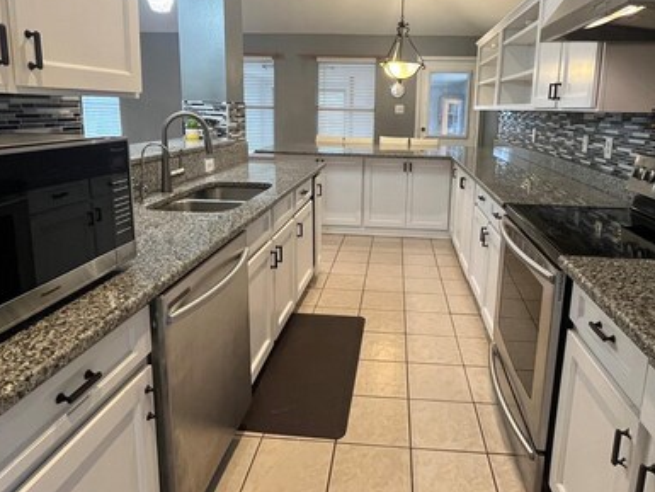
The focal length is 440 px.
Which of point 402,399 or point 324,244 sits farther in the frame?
point 324,244

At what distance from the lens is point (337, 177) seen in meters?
4.49

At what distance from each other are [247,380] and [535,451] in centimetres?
112

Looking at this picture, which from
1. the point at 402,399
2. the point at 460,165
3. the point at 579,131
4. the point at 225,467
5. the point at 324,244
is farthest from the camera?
the point at 324,244

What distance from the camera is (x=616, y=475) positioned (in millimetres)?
1074

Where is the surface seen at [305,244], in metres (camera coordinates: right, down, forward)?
(-0.13, -0.03, 3.09)

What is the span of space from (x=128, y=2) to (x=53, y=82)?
1.50ft

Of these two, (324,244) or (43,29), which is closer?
(43,29)

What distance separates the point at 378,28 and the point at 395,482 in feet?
18.0

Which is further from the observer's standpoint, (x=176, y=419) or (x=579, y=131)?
(x=579, y=131)

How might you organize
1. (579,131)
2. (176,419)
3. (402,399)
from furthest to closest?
1. (579,131)
2. (402,399)
3. (176,419)

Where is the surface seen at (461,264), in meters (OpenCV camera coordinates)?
(1.13, 0.14, 3.62)

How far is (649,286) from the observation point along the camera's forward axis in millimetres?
1086

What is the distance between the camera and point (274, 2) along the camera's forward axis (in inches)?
205

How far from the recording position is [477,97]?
5007 millimetres

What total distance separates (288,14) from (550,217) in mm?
4889

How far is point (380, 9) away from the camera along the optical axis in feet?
17.0

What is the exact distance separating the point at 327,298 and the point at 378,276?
582 millimetres

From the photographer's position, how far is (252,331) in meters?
2.11

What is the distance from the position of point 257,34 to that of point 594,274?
19.8 ft

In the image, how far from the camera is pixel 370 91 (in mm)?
6098

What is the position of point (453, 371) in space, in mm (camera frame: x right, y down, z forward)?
(680, 646, 2388)

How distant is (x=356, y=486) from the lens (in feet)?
5.72
